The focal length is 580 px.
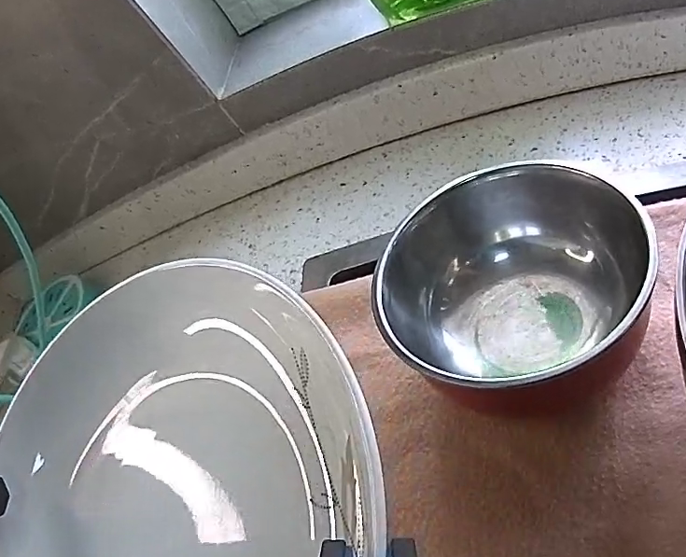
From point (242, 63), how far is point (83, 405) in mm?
331

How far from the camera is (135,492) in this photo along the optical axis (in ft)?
0.586

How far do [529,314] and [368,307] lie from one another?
0.090 m

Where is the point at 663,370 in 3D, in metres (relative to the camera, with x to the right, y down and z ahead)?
(0.130, 0.032, 0.208)

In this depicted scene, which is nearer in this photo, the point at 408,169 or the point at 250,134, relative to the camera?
the point at 408,169

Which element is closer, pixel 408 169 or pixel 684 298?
pixel 684 298

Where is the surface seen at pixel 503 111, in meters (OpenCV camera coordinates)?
(0.114, -0.126, 0.400)

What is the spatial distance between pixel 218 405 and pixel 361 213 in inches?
9.74

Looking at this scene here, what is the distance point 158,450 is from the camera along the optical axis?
0.594 feet

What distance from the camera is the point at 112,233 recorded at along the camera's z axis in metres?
0.511

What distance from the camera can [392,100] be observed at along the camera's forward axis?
1.323 feet

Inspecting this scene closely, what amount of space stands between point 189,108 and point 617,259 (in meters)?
0.333

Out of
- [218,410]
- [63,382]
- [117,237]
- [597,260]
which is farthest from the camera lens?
[117,237]

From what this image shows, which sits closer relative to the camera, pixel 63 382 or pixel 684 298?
pixel 684 298

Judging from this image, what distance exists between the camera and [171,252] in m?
0.488

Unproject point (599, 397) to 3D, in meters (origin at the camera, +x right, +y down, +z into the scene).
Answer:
(0.104, 0.045, 0.214)

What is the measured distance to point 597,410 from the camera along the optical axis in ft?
0.692

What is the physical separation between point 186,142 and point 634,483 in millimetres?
400

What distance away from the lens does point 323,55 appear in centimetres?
39.2

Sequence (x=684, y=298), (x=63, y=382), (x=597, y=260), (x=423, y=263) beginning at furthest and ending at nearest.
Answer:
(x=423, y=263), (x=597, y=260), (x=63, y=382), (x=684, y=298)

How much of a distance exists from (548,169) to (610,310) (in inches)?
2.55

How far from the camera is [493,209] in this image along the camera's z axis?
24.7 cm

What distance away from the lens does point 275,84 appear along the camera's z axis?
41.0 cm
